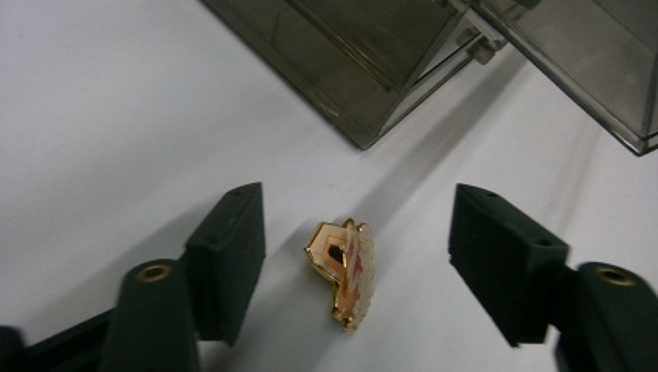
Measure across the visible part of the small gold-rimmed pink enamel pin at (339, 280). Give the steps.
Physical size: about 3.0 cm
Opposite edges: (339, 227), (339, 320)
Apparent size = 320 - 227 = 93 px
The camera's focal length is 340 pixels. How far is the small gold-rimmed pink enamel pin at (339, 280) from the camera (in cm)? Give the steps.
Depth = focal length * physical size / apparent size = 340 * 3.0 / 93 = 11.0 cm
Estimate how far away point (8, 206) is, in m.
0.097
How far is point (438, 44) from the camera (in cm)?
10.1
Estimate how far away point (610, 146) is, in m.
0.230
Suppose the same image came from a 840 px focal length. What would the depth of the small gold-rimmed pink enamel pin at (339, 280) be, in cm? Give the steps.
Depth = focal length * physical size / apparent size = 840 * 3.0 / 93 = 27.1 cm
